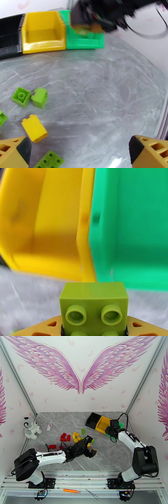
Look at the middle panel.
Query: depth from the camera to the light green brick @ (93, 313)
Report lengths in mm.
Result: approx. 66 mm
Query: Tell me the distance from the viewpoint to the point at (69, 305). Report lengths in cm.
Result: approx. 6.6 cm
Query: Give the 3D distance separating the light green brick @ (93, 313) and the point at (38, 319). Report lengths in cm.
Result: approx. 19.1 cm
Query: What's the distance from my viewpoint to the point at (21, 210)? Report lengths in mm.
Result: approx. 200 mm
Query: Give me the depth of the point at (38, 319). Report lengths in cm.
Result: approx. 22.5 cm
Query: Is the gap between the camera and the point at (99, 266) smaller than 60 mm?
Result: nope
